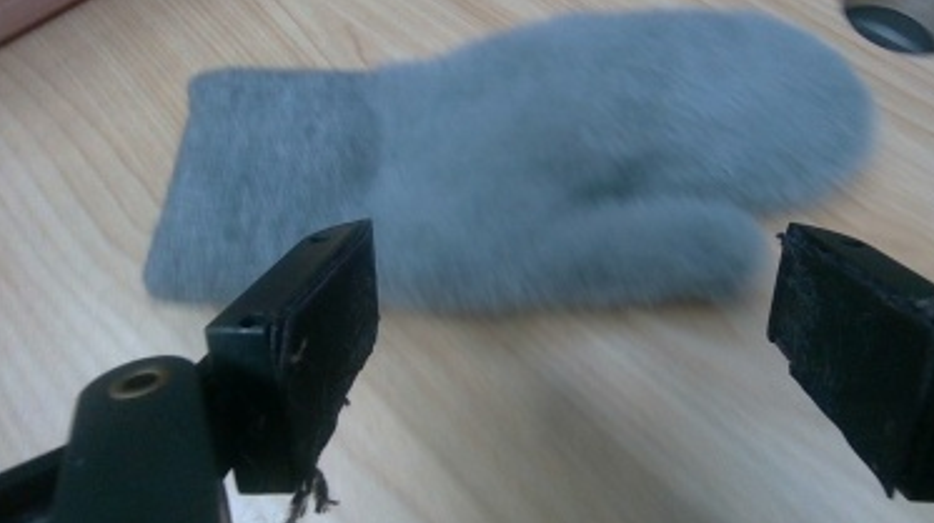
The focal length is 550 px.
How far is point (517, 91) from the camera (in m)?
0.18
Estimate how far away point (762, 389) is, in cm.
15.6
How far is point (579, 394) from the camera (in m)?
0.16
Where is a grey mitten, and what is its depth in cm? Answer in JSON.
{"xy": [562, 161], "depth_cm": 16.2}
